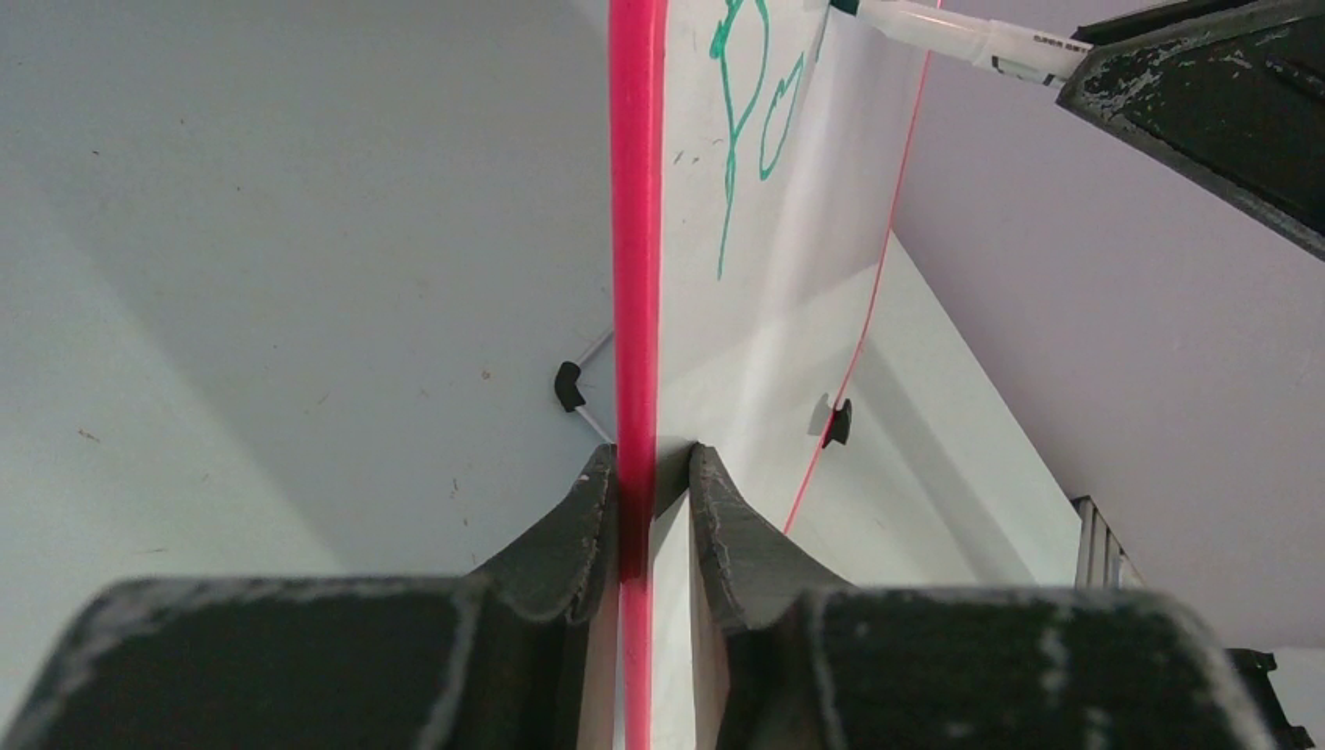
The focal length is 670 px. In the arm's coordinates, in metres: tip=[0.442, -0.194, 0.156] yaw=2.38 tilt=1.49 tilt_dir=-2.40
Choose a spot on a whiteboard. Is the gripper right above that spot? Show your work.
Whiteboard: at (638, 235)
Spot straight below the gripper: (409, 608)
Offset right in the image ≈ -0.043 m, ignoring height (the point only appears right of the landing spot because of the viewpoint)
Offset up in the image ≈ 0.002 m
Image right, in the arm's axes = (cos(yaw), sin(yaw)) = (cos(2.38), sin(2.38)) = (-0.724, 0.690)
Image up, in the arm's axes = (-sin(yaw), cos(yaw)) = (-0.690, -0.724)
Move = offset right × image right + offset up × image up = -0.043 × (-0.724, 0.690) + 0.002 × (-0.690, -0.724) = (0.030, -0.031) m
Target = tip + move = (0.442, -0.194) + (0.030, -0.031) = (0.472, -0.225) m
Distance to move = √(0.030² + (-0.031)²) = 0.043 m
Lined up (within 0.02 m)? 0.043 ≥ 0.02, so no
